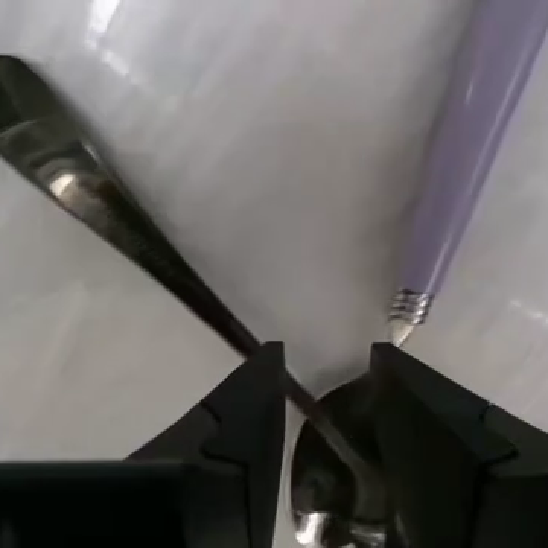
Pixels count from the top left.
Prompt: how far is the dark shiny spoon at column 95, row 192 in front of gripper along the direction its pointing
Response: The dark shiny spoon at column 95, row 192 is 3.1 centimetres ahead.

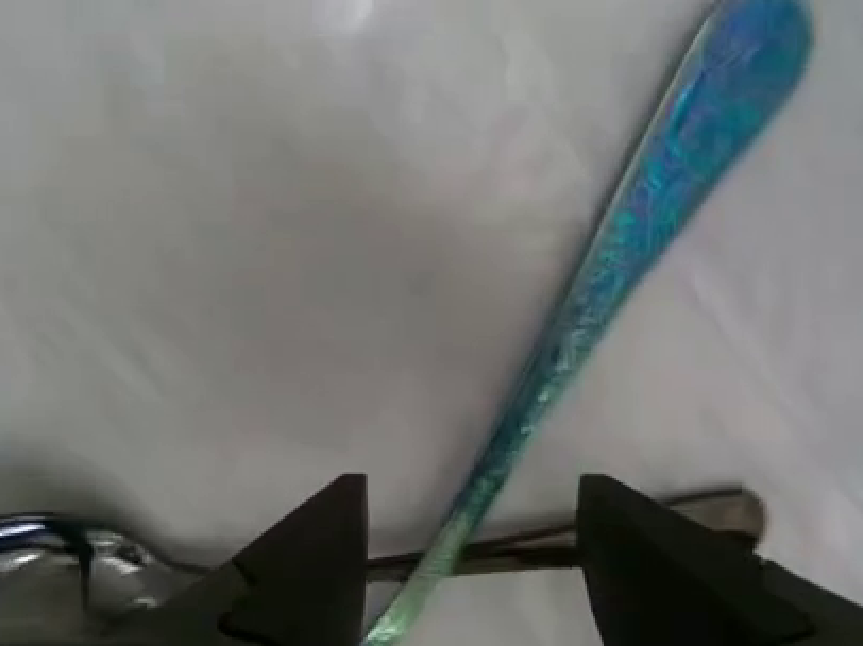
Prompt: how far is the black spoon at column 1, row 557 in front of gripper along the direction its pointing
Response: The black spoon at column 1, row 557 is 0.6 centimetres ahead.

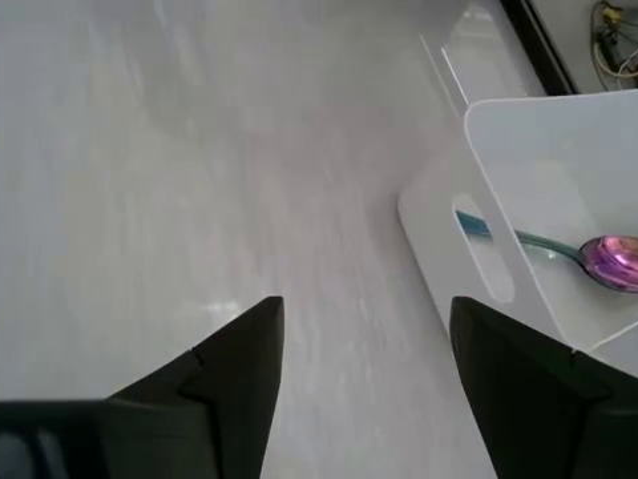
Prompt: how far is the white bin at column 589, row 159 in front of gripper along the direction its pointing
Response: The white bin at column 589, row 159 is 22.7 centimetres ahead.

